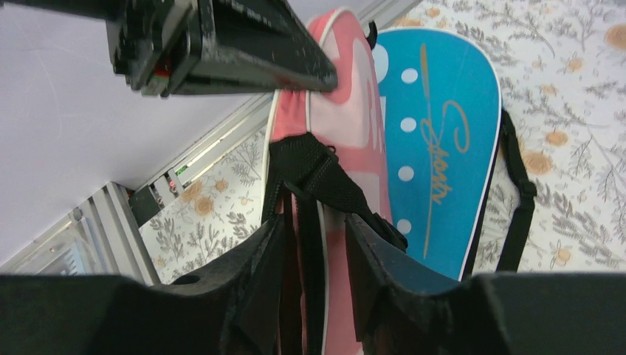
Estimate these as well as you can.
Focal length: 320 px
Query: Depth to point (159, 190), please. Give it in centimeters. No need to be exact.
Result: Maybe 52cm.
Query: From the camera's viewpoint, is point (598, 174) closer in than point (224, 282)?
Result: no
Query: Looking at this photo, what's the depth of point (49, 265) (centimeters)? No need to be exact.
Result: It's 50cm away.
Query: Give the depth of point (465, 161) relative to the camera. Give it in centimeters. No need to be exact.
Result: Roughly 36cm from the viewpoint.
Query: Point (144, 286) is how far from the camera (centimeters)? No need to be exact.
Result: Estimated at 4cm.
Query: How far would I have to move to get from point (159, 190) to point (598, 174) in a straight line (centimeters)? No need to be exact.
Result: That's roughly 59cm.
